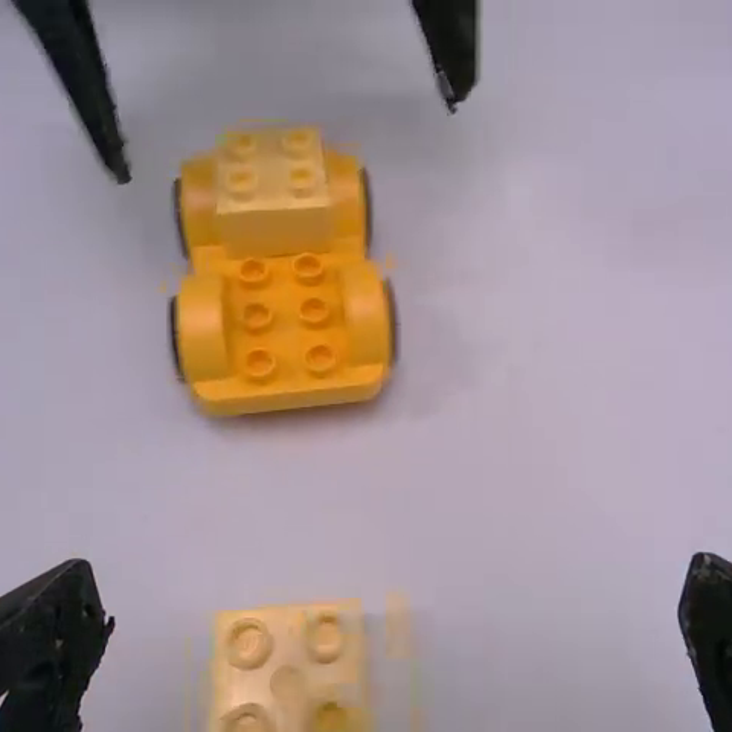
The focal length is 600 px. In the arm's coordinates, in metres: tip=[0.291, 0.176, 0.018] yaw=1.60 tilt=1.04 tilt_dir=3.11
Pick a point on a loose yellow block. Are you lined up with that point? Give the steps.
Loose yellow block: at (287, 677)
Where the gripper would land if lowered straight down: (371, 651)
Gap right in the image ≈ -0.018 m
Gap up in the image ≈ -0.007 m
Image right, in the arm's axes = (cos(yaw), sin(yaw)) = (cos(1.60), sin(1.60)) = (-0.029, 1.000)
Image up, in the arm's axes = (-sin(yaw), cos(yaw)) = (-1.000, -0.029)
Move = gap right * image right + gap up * image up = -0.018 * (-0.029, 1.000) + (-0.007) * (-1.000, -0.029) = (0.008, -0.018) m
New position = tip + move = (0.291, 0.176) + (0.008, -0.018) = (0.299, 0.158) m
Length of the move = sqrt(0.008^2 + (-0.018)^2) = 0.01970 m
Lined up (within 0.02 m)? 0.01970 < 0.02, so yes
